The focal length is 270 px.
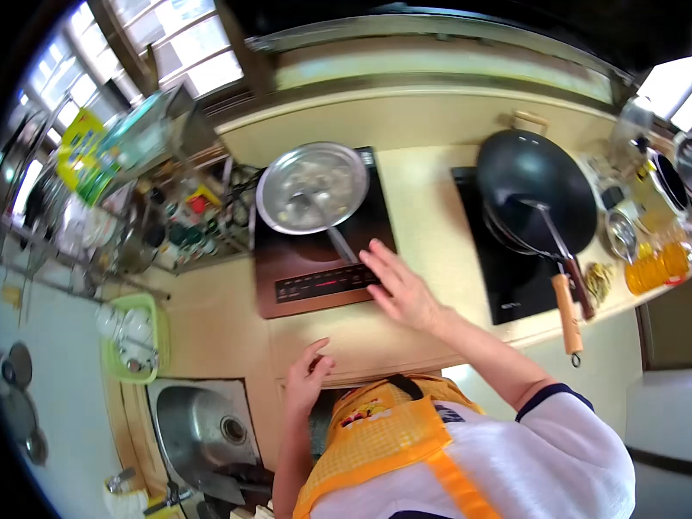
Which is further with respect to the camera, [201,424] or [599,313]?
[201,424]

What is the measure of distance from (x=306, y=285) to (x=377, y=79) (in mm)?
493

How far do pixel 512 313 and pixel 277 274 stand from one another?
0.656 meters

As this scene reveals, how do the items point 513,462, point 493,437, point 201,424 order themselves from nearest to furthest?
point 513,462
point 493,437
point 201,424

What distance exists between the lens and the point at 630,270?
467 mm

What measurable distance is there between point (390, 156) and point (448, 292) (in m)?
0.391

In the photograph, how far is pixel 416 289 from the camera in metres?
0.339

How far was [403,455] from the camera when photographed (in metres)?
0.188

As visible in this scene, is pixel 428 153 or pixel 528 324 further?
pixel 428 153

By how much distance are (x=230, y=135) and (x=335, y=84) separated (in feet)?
1.102

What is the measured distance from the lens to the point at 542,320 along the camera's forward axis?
51.5cm

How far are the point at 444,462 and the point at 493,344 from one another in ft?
0.700

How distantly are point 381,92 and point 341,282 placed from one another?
1.493 feet

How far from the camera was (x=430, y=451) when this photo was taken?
6.97 inches

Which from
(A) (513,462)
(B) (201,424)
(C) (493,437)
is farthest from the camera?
(B) (201,424)

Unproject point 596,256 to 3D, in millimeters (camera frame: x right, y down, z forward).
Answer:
(713, -21, 514)

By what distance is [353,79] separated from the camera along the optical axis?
20.09 inches

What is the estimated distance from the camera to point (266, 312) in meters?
0.544

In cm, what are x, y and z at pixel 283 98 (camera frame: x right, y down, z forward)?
(-15.8, -37.2, 52.9)

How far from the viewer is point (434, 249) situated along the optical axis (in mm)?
601

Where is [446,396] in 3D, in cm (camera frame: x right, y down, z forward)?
(16.2, 22.8, 37.8)

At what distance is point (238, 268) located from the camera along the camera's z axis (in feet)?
2.141

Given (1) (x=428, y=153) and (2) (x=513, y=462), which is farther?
(1) (x=428, y=153)
